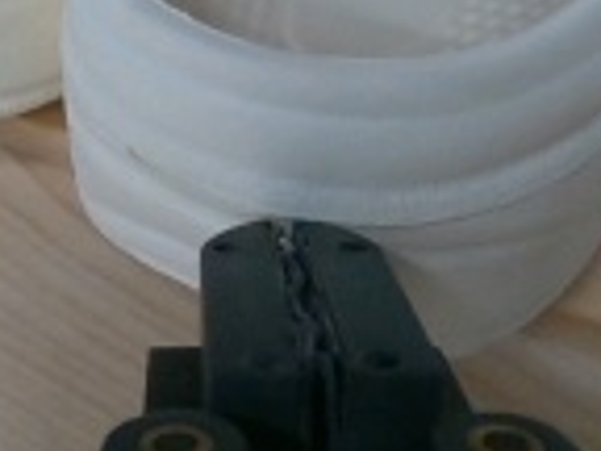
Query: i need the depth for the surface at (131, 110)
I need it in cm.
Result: 9.9 centimeters.
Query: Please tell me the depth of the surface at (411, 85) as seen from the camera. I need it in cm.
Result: 9.1 centimeters.
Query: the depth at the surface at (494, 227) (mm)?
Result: 107 millimeters.
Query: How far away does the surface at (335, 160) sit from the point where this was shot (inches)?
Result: 3.8 inches.
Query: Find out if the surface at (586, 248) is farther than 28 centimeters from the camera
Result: No.
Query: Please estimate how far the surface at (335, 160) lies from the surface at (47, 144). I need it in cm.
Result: 9.0 centimeters.
